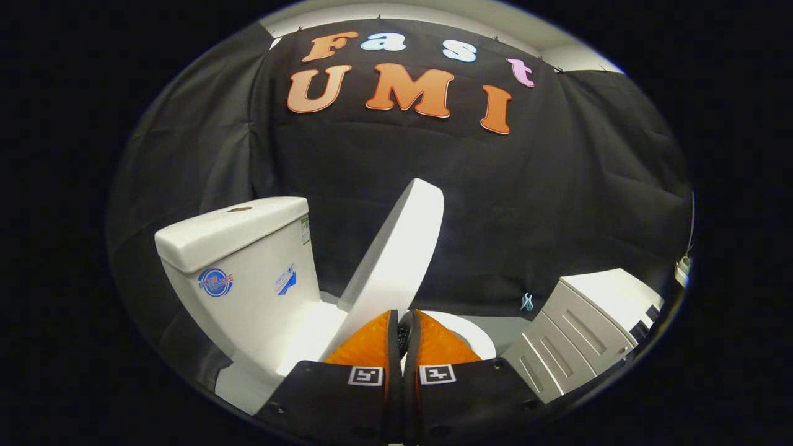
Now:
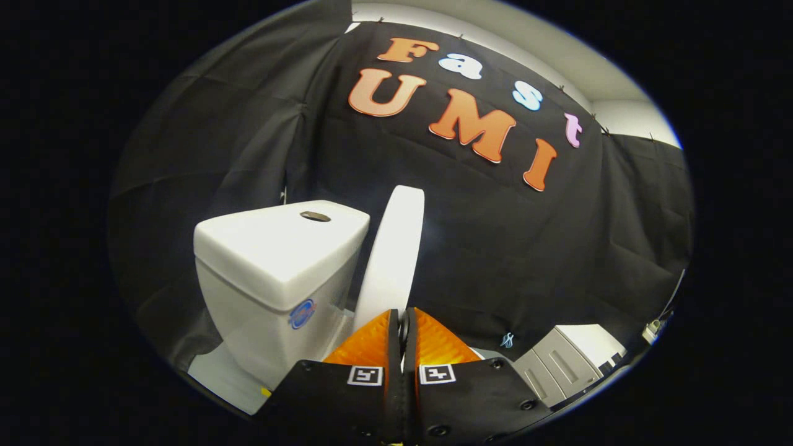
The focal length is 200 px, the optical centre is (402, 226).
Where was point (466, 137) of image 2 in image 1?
[405, 102]
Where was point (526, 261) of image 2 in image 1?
[516, 211]
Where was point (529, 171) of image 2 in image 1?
[486, 118]
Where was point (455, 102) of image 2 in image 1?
[385, 75]
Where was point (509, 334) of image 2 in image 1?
[527, 295]
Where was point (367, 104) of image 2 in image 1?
[304, 104]
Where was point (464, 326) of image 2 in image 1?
[476, 295]
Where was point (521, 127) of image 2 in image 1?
[462, 78]
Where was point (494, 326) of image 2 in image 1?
[507, 288]
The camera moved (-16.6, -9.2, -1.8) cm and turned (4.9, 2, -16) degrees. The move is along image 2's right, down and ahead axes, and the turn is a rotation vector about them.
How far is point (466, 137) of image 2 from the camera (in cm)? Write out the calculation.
Same point in image 1: (405, 102)
Lens distortion: too large to triangulate
Depth ≈ 95.5 cm
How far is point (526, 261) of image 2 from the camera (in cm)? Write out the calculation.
Same point in image 1: (516, 211)
Lens distortion: too large to triangulate
Depth ≈ 112.4 cm
